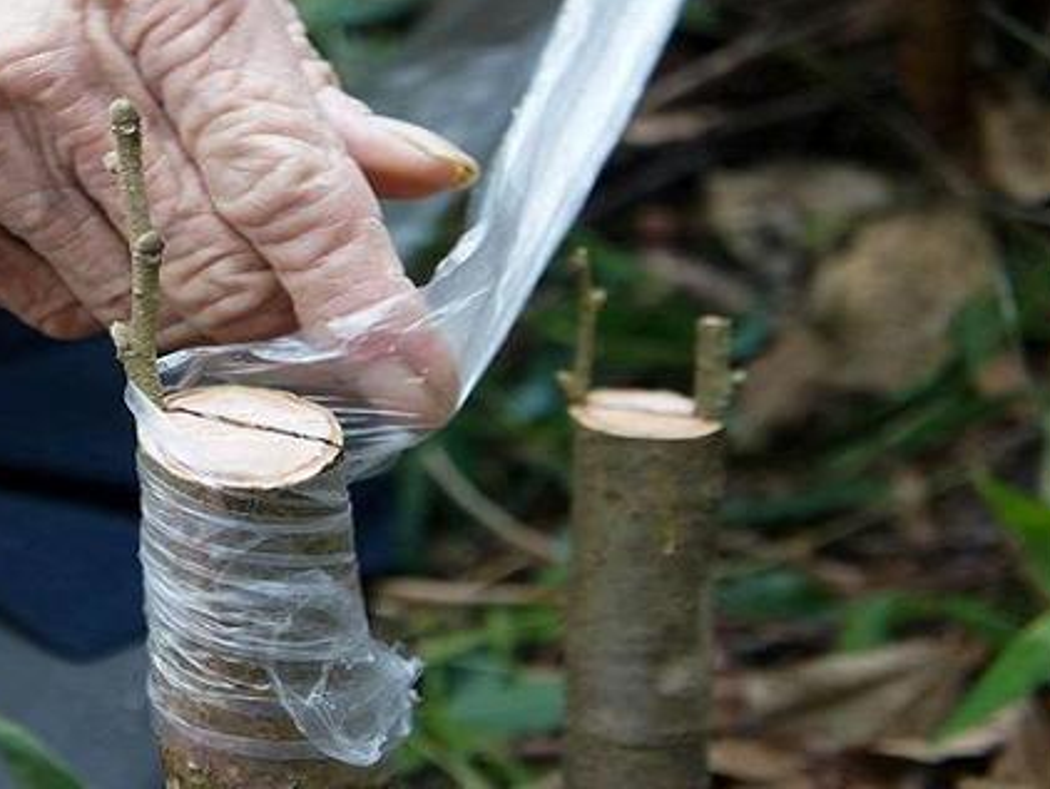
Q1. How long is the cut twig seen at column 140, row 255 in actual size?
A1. 46 mm

